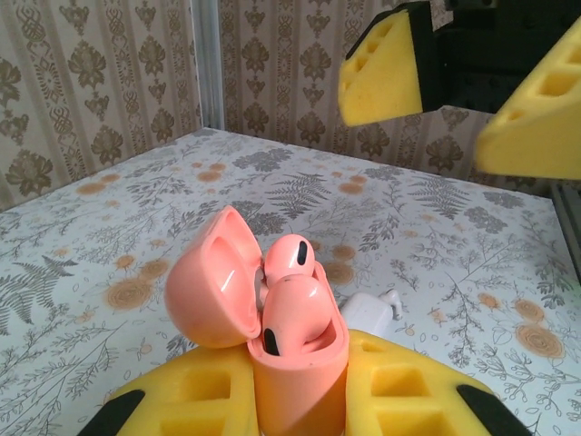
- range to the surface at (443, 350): 31 cm
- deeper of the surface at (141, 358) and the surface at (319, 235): the surface at (319, 235)
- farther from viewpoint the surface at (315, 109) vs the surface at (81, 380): the surface at (315, 109)
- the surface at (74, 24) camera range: 54 cm
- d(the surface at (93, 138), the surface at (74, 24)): 18 cm
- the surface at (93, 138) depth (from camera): 62 cm
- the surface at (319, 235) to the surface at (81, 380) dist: 29 cm
